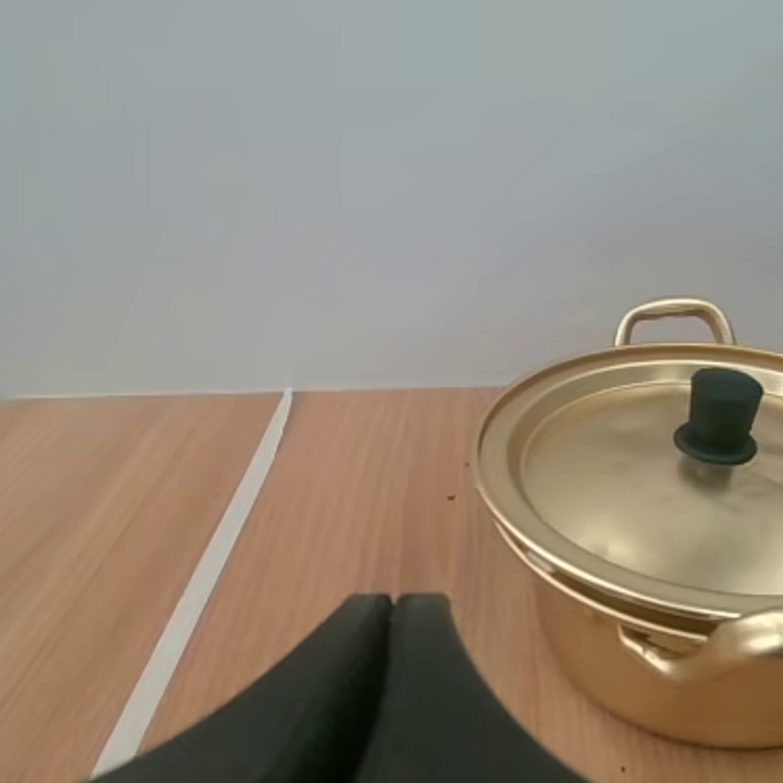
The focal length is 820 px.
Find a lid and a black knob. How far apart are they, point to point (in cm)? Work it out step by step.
Lid: pixel (723, 480), depth ≈ 26.6 cm
Black knob: pixel (723, 396), depth ≈ 26.5 cm
Difference in the image plane ≈ 2.7 cm
Depth difference = 26.6 − 26.5 = 0.1 cm
Straight-line distance = √(difference in the image plane² + depth difference²) = √(2.7² + 0.1²) = 2.7 cm
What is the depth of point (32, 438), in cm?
47.2
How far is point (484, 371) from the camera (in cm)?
49.8
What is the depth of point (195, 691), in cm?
30.0
